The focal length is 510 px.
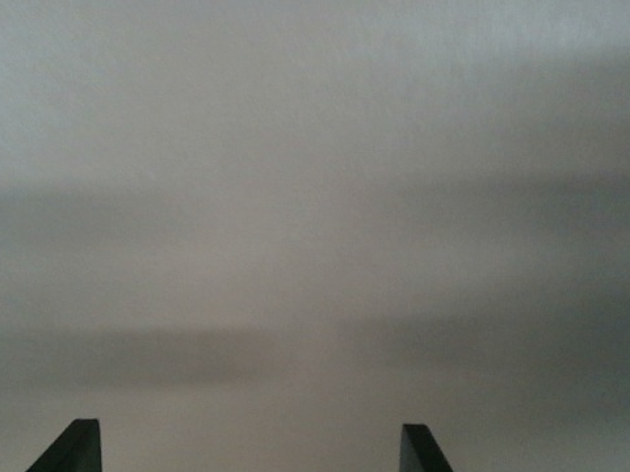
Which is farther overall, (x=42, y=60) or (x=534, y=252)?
(x=534, y=252)

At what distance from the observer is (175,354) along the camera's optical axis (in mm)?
285

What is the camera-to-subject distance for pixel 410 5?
0.857 feet

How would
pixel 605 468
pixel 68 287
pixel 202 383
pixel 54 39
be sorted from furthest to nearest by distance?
pixel 605 468 > pixel 202 383 > pixel 68 287 > pixel 54 39

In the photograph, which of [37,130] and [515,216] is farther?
[515,216]

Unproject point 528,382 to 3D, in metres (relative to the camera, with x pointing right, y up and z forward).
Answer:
(0.130, -0.090, 0.315)

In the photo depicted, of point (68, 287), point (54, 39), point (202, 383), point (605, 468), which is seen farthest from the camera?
point (605, 468)

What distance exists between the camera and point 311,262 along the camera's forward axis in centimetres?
28.3

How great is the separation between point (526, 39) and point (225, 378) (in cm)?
24.6

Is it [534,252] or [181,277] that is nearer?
[181,277]

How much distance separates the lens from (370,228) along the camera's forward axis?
0.929ft

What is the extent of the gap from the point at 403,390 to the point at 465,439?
5.5 centimetres

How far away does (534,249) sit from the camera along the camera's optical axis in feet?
0.97

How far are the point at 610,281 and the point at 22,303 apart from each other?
0.34m

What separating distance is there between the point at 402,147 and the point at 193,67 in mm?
115

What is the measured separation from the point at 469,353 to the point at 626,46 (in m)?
0.18

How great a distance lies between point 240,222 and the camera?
0.27 m

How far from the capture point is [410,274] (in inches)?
11.46

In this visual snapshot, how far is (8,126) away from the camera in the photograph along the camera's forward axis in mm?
250

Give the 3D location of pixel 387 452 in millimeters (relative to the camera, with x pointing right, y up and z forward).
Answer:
(45, -135, 314)

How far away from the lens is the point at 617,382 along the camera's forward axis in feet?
1.05

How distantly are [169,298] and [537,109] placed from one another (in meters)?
0.22

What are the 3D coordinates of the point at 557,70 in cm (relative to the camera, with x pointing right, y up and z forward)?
(12.6, 8.7, 27.6)
